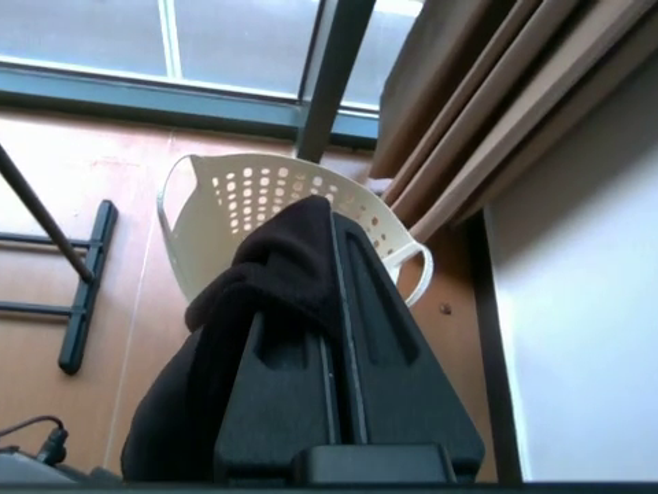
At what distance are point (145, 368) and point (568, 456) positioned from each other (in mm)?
701

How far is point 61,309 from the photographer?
0.78 metres

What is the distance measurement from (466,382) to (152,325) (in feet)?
2.09

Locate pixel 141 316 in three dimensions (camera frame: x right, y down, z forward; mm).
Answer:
(-361, 134, 824)

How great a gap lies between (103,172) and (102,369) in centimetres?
41.5

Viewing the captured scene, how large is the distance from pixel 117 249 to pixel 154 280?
0.10 meters

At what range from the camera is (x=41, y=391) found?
725 mm

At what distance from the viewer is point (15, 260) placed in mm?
794

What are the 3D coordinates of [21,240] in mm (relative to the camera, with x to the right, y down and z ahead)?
(-601, -12, 808)

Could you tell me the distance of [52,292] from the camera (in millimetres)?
793

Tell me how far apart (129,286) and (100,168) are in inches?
10.79

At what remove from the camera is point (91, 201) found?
0.88 m

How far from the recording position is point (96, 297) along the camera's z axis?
32.06 inches

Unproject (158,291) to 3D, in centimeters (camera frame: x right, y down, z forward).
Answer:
(-33.9, 8.9, 85.3)

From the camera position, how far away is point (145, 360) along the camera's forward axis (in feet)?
2.61

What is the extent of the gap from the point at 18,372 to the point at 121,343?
0.18 metres

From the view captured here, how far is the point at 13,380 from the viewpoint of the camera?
71.8 cm

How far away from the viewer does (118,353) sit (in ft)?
2.58
